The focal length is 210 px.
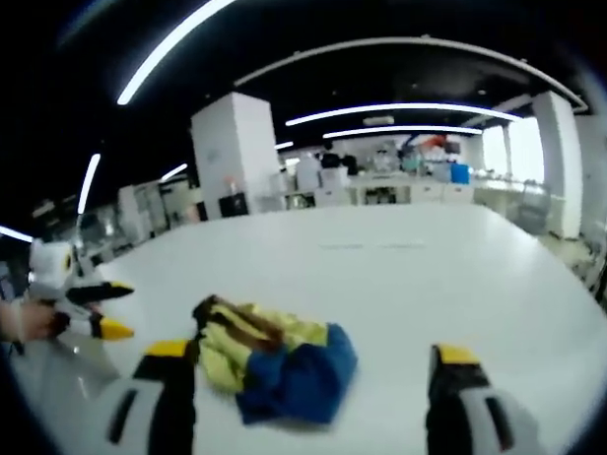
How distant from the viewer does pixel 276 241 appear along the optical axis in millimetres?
742

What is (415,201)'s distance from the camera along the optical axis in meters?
2.187

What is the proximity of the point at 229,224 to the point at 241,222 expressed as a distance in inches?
4.74

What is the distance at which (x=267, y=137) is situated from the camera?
334.6cm

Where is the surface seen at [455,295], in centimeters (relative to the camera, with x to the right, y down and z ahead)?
(26.0, 11.1, 26.8)

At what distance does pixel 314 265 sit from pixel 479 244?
466 millimetres

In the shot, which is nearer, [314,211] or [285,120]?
[314,211]

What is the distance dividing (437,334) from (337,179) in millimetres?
2443

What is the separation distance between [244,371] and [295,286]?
0.796ft

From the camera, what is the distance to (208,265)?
0.618m

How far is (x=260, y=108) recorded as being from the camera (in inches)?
125.06

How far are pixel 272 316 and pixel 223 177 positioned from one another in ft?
10.114

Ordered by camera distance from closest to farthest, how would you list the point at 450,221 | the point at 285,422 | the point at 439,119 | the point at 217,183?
1. the point at 285,422
2. the point at 450,221
3. the point at 217,183
4. the point at 439,119

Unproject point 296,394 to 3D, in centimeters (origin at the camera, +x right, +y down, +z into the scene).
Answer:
(-0.8, 15.5, 14.6)

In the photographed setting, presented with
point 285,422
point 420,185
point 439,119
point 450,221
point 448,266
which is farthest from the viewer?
point 439,119

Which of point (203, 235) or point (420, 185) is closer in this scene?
point (203, 235)

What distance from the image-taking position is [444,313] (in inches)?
9.37

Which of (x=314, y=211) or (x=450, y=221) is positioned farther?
(x=314, y=211)

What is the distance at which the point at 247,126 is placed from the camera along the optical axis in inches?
113.73

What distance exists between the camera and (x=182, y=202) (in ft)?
18.190

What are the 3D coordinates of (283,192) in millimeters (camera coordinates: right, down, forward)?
(-281, -490, 2851)

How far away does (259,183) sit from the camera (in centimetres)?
313.2

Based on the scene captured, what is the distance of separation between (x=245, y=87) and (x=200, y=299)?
352.9 centimetres
